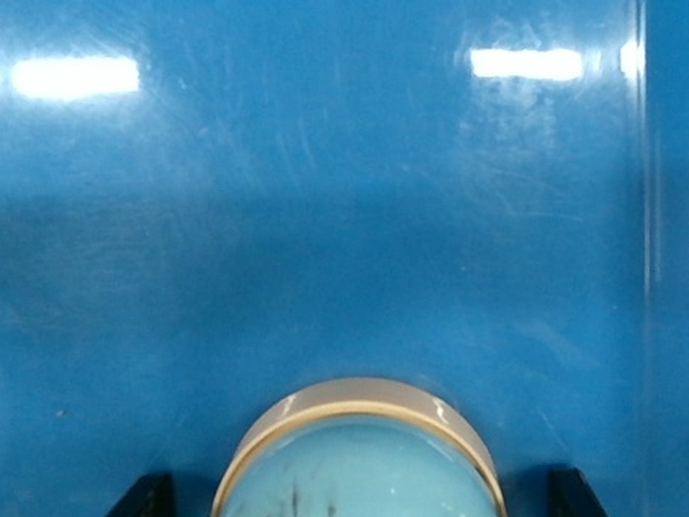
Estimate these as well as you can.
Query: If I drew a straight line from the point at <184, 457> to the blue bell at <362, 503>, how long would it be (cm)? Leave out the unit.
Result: 5.4
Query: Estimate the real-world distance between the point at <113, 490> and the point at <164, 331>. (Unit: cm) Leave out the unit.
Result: 4.0
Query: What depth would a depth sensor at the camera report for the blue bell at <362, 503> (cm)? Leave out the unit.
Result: 11.3
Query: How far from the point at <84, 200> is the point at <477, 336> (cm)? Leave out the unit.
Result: 9.0
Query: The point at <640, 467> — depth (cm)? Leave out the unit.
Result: 13.9
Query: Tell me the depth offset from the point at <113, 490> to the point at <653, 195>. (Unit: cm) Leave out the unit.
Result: -2.3
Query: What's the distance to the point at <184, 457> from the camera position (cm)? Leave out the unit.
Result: 14.9
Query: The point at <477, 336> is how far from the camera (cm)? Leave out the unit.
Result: 13.9
